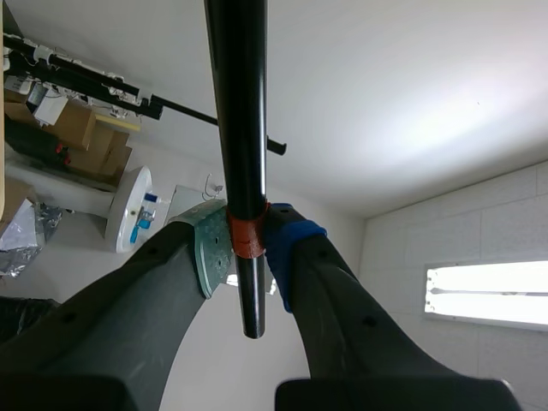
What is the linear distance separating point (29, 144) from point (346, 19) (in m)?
1.633

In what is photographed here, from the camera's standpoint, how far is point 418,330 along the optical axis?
1.868 metres

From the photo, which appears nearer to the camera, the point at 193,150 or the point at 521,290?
the point at 521,290

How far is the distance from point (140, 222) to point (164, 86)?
3.024 feet

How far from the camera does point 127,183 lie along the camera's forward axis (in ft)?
6.044

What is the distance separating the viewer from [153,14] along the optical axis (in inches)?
46.51

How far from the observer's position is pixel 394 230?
2387mm

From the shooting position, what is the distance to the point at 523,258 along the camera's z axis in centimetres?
142.4

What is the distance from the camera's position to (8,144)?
5.700 feet

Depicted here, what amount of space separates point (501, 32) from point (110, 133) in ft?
6.556

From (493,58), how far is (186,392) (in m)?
2.285

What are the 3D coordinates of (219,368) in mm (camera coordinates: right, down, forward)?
(-385, 1065, 2148)

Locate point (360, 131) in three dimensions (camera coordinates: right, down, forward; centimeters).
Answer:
(38.9, -34.8, 161.4)

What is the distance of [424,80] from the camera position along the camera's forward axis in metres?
1.208

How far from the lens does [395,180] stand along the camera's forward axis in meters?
1.993

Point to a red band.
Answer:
(247, 238)

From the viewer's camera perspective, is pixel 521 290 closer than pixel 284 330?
Yes
